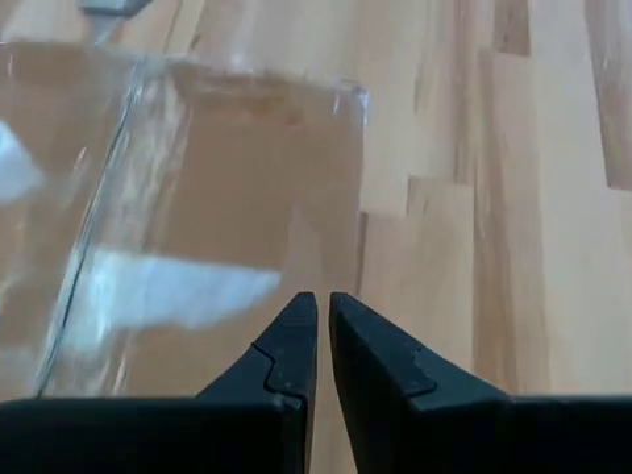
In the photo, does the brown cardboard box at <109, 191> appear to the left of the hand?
yes
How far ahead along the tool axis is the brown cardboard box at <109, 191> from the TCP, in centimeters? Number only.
17.8
